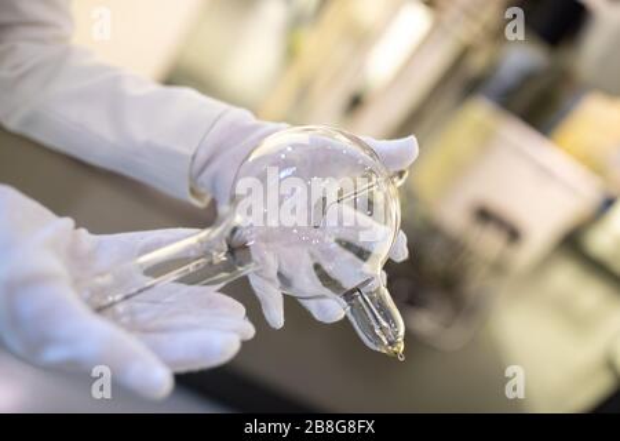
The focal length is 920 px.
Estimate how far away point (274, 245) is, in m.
0.514
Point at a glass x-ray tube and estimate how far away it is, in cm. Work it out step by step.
Position in the image: (291, 240)
Opposite edges: (84, 284), (398, 218)
Apparent size = sqrt((398 - 84)^2 + (284 - 218)^2) = 321 px
Actual size: about 18.0 cm
Distance = focal length * actual size / apparent size = 920 * 18.0 / 321 = 51.6 cm
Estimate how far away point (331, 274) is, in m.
0.520
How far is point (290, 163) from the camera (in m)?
0.520
